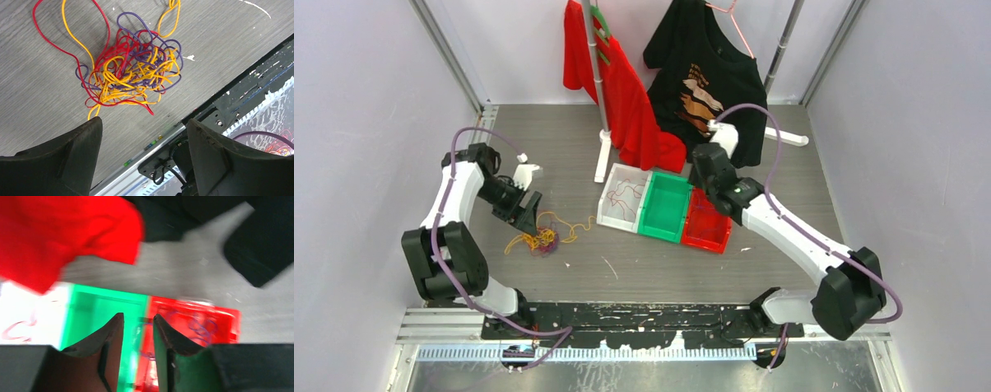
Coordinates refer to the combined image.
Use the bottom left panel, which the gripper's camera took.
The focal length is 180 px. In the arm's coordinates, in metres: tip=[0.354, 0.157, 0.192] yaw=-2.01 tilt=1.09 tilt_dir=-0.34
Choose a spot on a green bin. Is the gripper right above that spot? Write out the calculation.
Green bin: at (92, 314)
Spot straight below the gripper: (155, 325)
Offset right in the image ≈ -0.116 m
Offset up in the image ≈ 0.021 m
Image right, in the arm's axes = (cos(yaw), sin(yaw)) = (cos(-2.01), sin(-2.01)) = (-0.425, -0.905)
Image up, in the arm's axes = (-sin(yaw), cos(yaw)) = (0.905, -0.425)
Move = offset right × image right + offset up × image up = -0.116 × (-0.425, -0.905) + 0.021 × (0.905, -0.425) = (0.068, 0.096) m
Goal = tip + move = (0.354, 0.157) + (0.068, 0.096) = (0.422, 0.253) m
Distance to move = √(0.068² + 0.096²) = 0.118 m
Lined up (within 0.02 m)? 0.118 ≥ 0.02, so no
